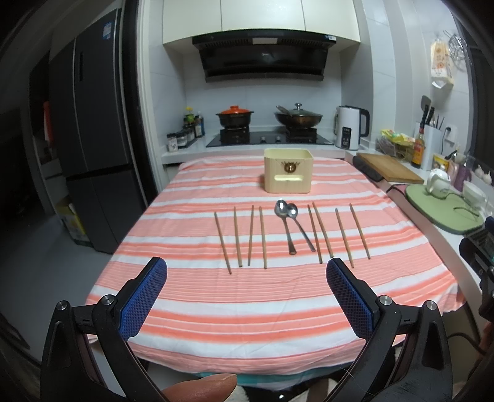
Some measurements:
Q1. Would turning the camera left reduce the error in centring the wooden cutting board seen at (385, 165)?
A1. no

Q2. Which side should I shove the fridge seen at (98, 156) from, left or right, so it slides out of the frame across the more distant side edge?
A2. left

Q3. Pushed sideways the long way to the frame's border, which border does the fridge seen at (98, 156) hit, right or left?
A3. right

